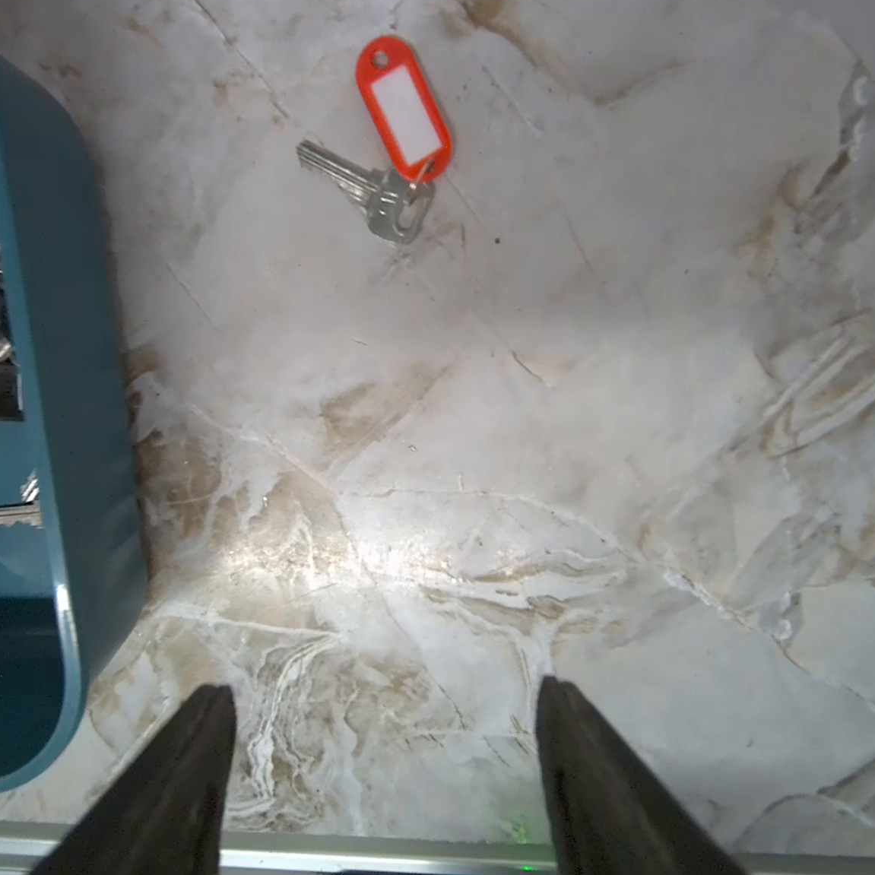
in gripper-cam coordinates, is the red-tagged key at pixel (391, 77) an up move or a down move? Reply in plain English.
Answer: Up in the wrist-cam view.
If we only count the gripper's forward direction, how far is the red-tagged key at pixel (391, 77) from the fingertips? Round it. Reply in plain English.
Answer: Looks like 6 in.
